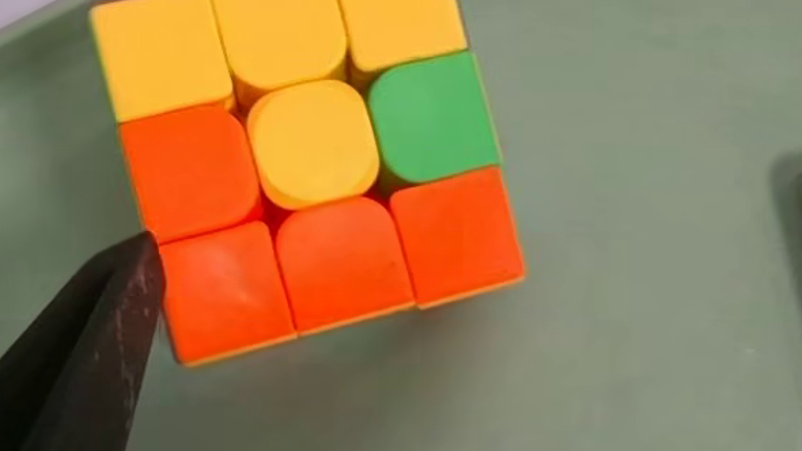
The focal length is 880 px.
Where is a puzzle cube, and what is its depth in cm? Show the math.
Pixel: (309, 148)
Edges: (131, 188), (486, 100)
Apparent span = sqrt((486 - 131)**2 + (188 - 100)**2) = 366 px
Physical span ~ 5.6 cm
Depth = focal length * physical span / apparent span = 880 * 5.6 / 366 = 13.5 cm
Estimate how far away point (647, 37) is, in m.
0.200
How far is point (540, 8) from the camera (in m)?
0.197
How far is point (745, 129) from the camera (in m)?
0.201
